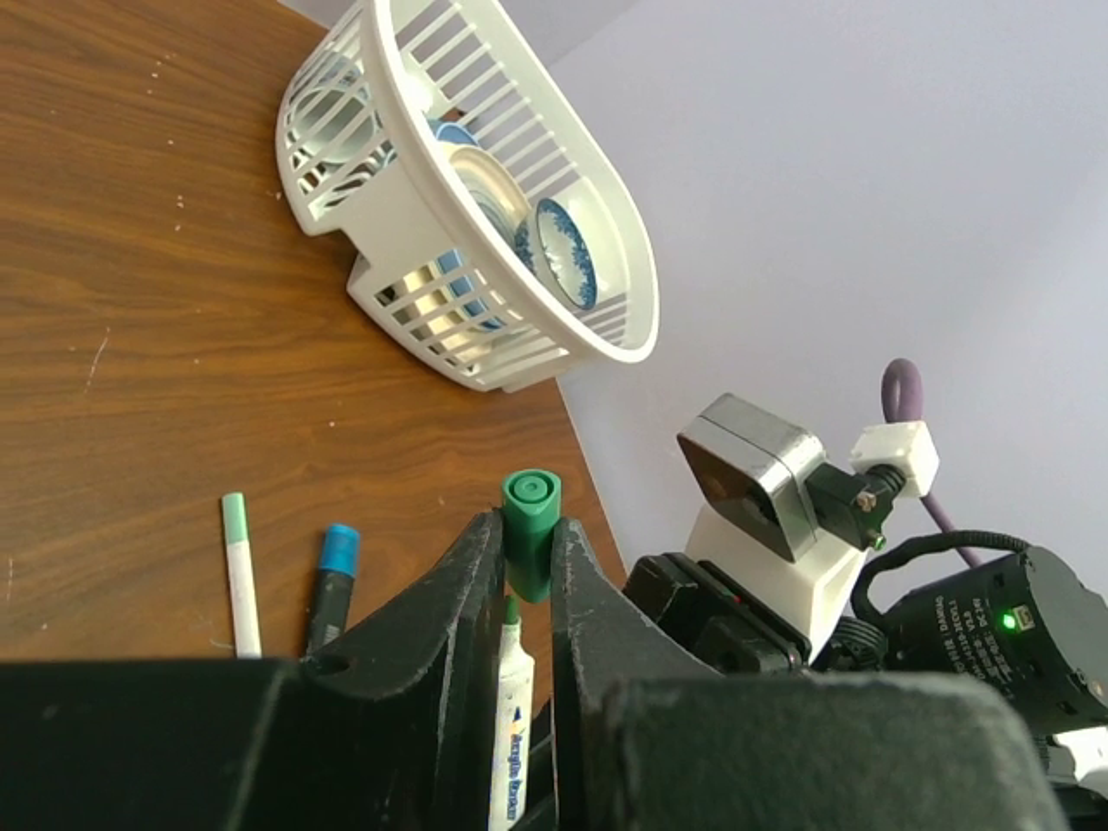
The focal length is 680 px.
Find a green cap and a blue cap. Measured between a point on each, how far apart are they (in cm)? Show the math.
Green cap: at (532, 492), depth ≈ 13.5 cm
Blue cap: at (340, 544), depth ≈ 45.0 cm
Difference in the image plane ≈ 15.9 cm
Depth difference = 45.0 − 13.5 = 31.5 cm
Total distance = √(difference in the image plane² + depth difference²) = √(15.9² + 31.5²) = 35.3 cm
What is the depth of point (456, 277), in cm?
51.7
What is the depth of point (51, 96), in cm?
40.7
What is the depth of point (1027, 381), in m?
0.646
